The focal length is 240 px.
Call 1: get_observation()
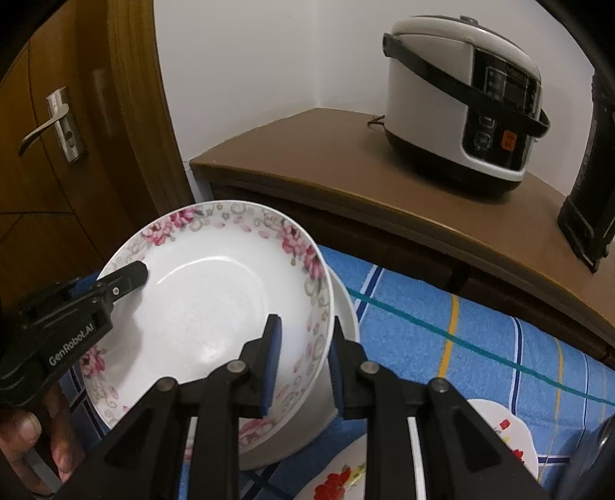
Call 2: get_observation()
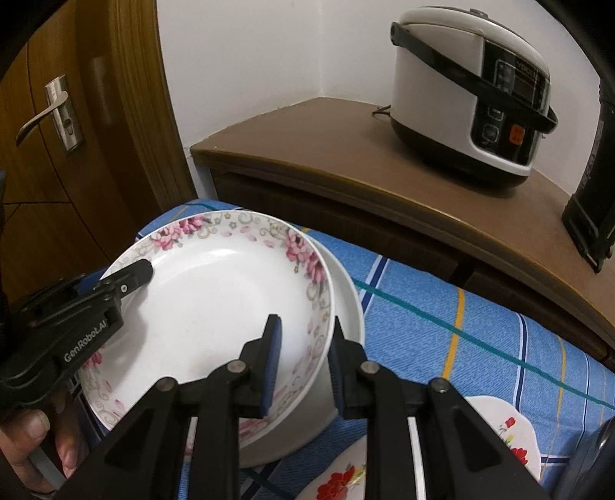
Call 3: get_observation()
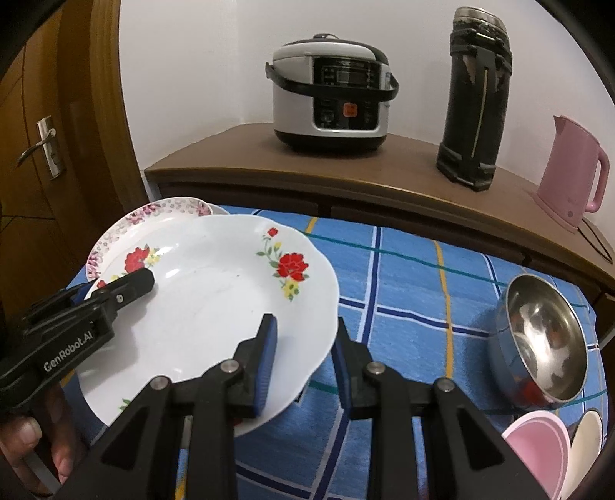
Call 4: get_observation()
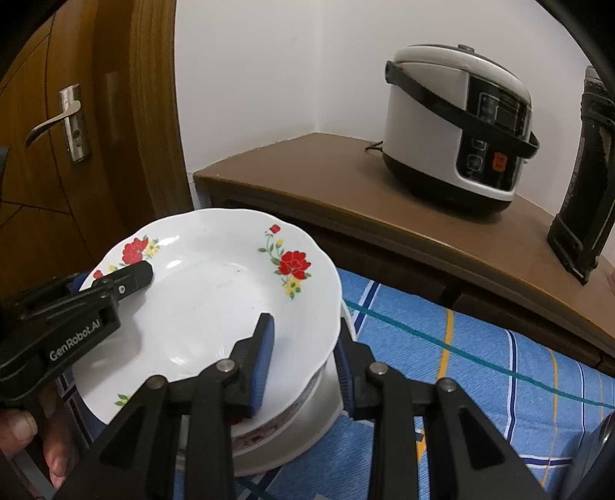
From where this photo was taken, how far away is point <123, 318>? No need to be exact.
~13 centimetres
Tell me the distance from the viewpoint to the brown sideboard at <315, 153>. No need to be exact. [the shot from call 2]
~24 centimetres
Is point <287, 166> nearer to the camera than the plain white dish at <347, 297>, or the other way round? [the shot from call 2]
the plain white dish at <347, 297>
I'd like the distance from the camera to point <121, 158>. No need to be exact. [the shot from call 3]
~31 centimetres
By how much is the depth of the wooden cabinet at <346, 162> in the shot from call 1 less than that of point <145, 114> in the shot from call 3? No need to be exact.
7 centimetres
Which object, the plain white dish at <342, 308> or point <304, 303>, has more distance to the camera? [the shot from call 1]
the plain white dish at <342, 308>
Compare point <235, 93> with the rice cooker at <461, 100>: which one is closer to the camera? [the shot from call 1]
the rice cooker at <461, 100>
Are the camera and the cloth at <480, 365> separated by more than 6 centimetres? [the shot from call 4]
yes
